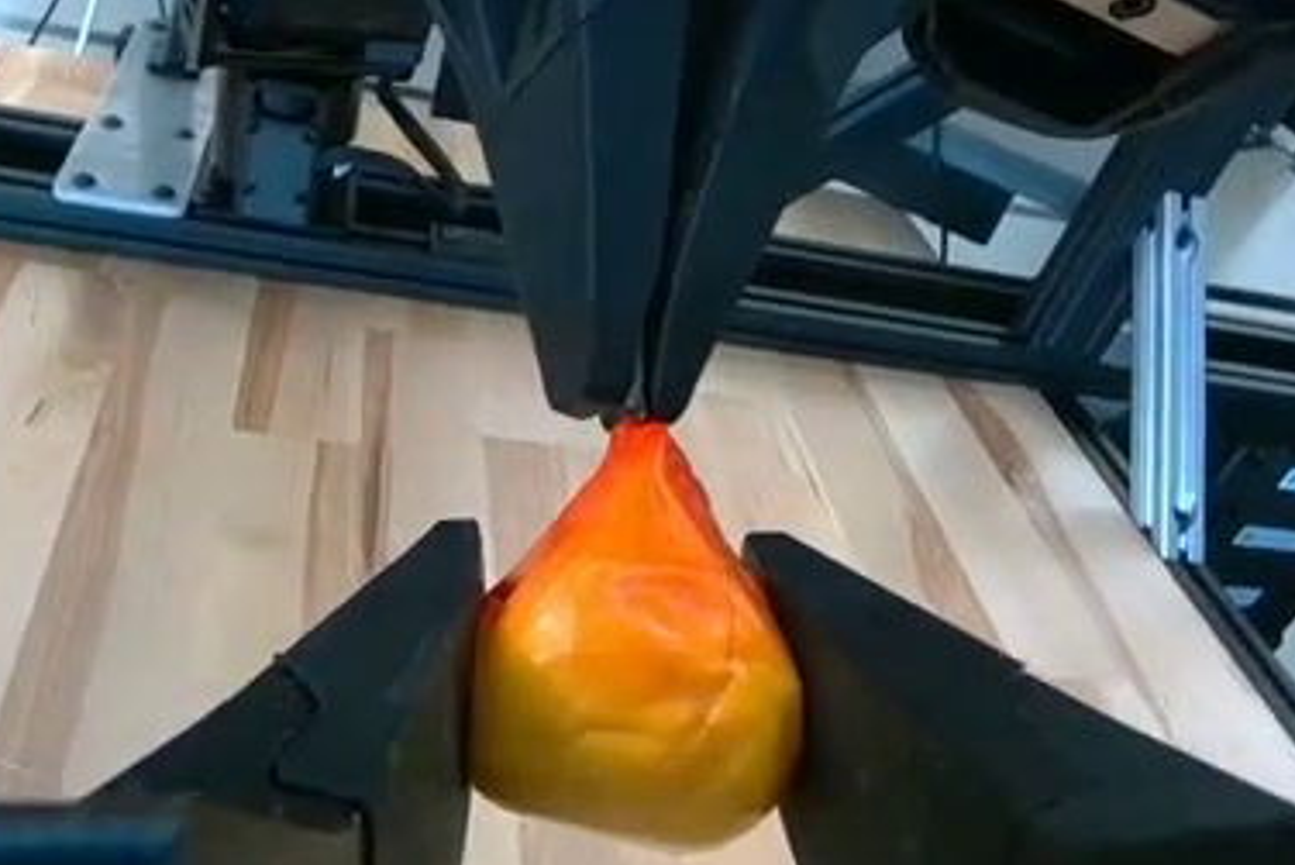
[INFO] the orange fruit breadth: 2.4 cm
